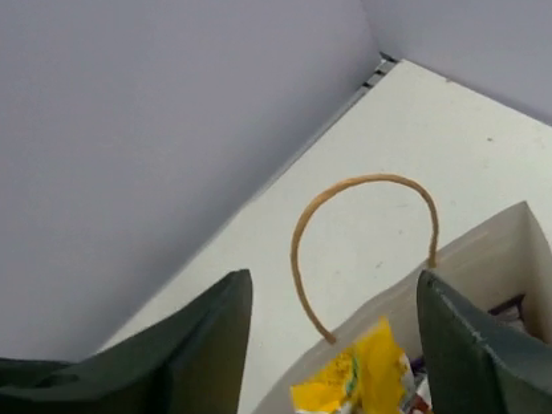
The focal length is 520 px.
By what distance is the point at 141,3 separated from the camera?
56.8cm

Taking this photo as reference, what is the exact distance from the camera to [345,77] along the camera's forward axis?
80.3cm

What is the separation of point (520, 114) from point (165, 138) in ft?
1.48

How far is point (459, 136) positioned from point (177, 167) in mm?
371

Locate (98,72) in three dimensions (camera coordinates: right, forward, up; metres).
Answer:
(-0.187, 0.578, 0.144)

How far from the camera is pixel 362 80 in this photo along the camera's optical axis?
0.83m

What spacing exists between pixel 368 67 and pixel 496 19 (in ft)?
0.91

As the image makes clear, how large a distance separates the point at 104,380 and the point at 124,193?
0.62 m

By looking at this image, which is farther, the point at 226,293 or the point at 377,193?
the point at 377,193

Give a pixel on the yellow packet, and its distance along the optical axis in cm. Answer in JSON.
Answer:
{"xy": [357, 402], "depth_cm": 29.3}

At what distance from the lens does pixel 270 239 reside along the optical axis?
698 mm

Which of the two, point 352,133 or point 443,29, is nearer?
point 443,29

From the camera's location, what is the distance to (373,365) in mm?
298

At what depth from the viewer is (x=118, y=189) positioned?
662 millimetres

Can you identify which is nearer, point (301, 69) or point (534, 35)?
point (534, 35)

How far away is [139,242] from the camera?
72.2 cm

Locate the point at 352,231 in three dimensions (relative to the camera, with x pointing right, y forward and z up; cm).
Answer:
(9.6, 65.0, -3.1)

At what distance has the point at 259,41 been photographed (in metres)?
0.68
